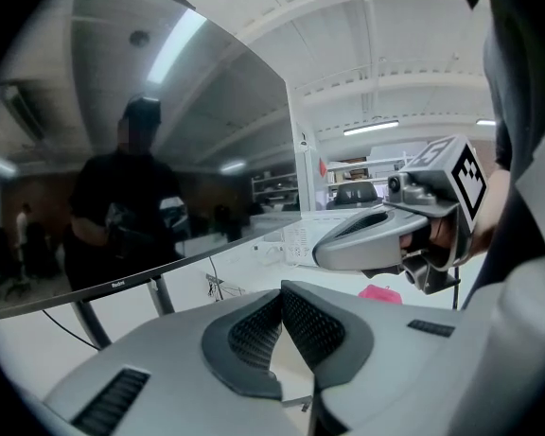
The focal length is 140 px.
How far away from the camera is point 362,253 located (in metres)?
0.093

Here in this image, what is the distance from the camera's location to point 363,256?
93 mm

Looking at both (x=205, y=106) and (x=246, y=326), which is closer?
(x=246, y=326)

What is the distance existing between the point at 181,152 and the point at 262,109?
0.353 m

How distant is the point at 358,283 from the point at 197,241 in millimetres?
556

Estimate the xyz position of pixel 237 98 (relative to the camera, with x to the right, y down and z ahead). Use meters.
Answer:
(-0.106, -0.349, 0.338)

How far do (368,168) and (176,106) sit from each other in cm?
433.9

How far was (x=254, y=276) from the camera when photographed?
26.02 inches

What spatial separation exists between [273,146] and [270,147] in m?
0.024

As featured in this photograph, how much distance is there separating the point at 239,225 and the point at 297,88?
2741mm

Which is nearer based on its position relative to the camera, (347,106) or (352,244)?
(352,244)

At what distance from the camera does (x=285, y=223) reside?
51.8 cm

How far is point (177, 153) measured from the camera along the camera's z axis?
227 millimetres

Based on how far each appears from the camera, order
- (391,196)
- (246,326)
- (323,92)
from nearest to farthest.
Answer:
1. (246,326)
2. (391,196)
3. (323,92)

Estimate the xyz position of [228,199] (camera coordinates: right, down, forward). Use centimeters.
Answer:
(-10.3, -4.4, 32.3)

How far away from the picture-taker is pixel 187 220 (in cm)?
24.5

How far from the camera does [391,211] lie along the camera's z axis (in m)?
0.111

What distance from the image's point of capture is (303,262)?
2.188 feet

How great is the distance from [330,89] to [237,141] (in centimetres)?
280.2

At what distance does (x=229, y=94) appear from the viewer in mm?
314

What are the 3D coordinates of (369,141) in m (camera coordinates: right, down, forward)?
(2.590, -2.059, 3.044)

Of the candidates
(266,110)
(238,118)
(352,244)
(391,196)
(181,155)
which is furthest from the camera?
(266,110)
